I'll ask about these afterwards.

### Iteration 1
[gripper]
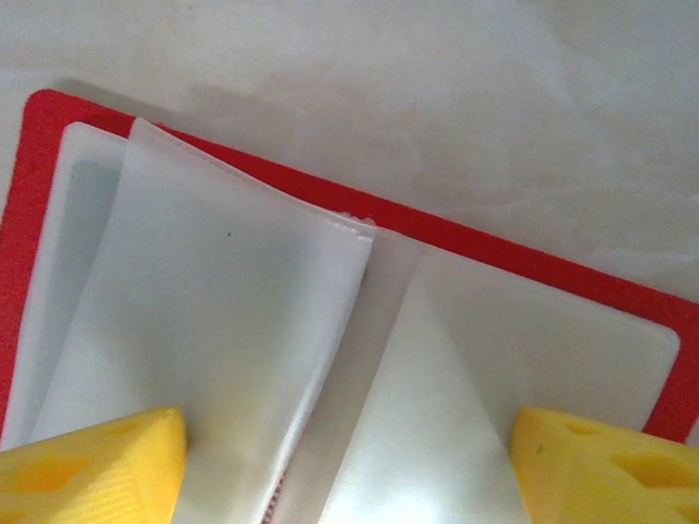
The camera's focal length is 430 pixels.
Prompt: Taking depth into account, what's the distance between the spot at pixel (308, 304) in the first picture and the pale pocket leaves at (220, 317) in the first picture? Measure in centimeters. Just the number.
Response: 1.9


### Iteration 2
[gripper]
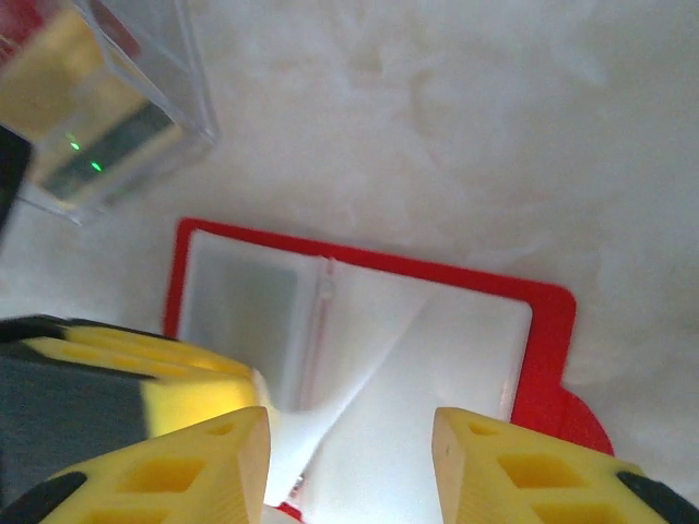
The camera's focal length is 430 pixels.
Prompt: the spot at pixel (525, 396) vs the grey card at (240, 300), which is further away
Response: grey card at (240, 300)

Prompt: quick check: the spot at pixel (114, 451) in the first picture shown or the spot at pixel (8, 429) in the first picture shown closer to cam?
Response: spot at pixel (114, 451) in the first picture shown


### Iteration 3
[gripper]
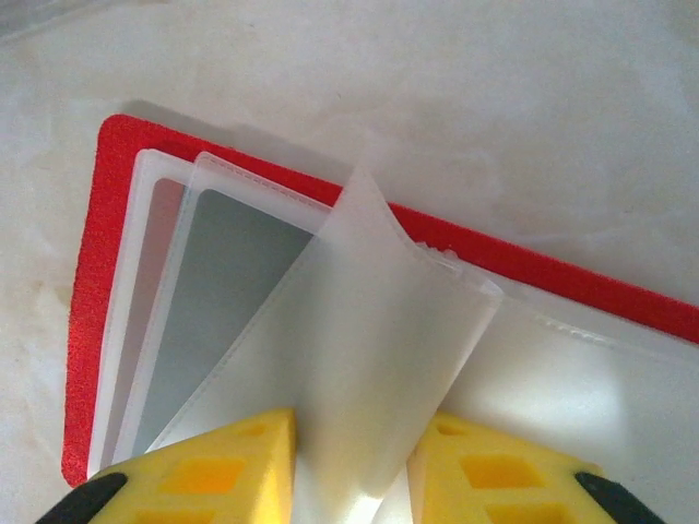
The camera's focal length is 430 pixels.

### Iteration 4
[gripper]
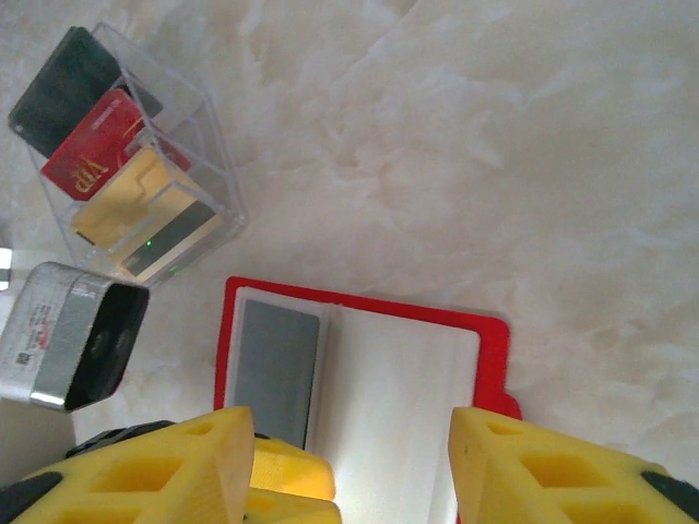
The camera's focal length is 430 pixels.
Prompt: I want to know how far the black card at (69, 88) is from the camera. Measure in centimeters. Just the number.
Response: 24.3


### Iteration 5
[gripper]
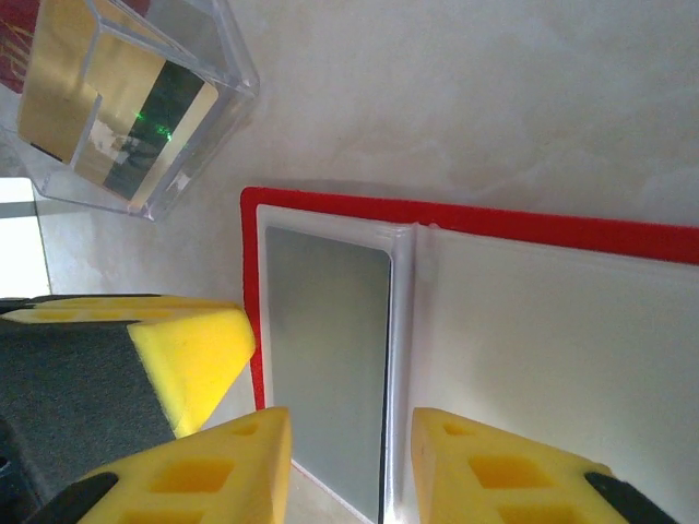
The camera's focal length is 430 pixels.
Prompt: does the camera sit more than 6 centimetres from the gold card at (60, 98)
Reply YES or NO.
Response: YES

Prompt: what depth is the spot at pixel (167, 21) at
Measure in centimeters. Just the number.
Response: 14.1

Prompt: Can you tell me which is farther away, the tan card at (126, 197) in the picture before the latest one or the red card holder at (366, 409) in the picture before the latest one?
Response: tan card

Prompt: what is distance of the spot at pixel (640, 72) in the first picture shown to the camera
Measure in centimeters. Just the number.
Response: 8.5


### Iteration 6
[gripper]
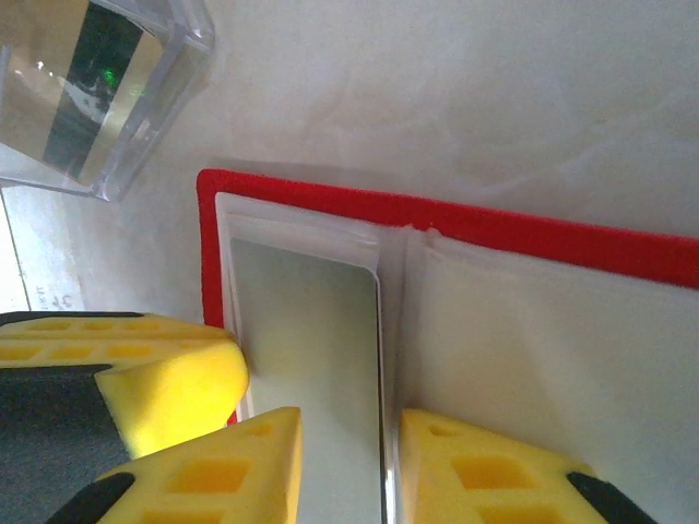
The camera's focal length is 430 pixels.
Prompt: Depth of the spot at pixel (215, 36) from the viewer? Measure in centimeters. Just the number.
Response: 11.4

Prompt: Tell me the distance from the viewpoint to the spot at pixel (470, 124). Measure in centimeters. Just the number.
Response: 7.4

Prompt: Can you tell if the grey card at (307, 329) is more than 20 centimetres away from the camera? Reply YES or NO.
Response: NO

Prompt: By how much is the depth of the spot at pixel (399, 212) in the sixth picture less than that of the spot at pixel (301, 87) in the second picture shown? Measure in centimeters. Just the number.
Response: 8.1

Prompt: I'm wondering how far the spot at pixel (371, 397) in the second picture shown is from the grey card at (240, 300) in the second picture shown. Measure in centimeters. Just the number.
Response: 6.3

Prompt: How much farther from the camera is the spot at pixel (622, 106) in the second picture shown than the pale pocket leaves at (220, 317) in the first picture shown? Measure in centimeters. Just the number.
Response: 2.8

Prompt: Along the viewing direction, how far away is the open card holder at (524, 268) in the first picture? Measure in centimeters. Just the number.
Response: 8.9

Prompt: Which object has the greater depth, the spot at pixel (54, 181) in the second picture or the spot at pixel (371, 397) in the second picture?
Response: spot at pixel (54, 181) in the second picture

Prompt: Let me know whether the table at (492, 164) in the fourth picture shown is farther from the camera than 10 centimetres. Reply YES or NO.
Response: YES

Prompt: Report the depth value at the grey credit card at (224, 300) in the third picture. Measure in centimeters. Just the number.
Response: 9.5

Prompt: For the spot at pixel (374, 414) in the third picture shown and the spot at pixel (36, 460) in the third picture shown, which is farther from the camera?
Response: spot at pixel (36, 460) in the third picture shown

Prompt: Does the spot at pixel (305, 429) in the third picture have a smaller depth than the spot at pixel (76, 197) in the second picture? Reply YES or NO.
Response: YES

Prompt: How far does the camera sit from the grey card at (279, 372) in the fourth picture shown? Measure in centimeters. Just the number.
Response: 22.1

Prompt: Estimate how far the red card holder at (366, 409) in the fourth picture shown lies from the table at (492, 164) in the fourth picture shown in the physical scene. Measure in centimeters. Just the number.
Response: 12.1

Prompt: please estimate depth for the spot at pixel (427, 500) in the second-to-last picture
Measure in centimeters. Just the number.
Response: 7.9

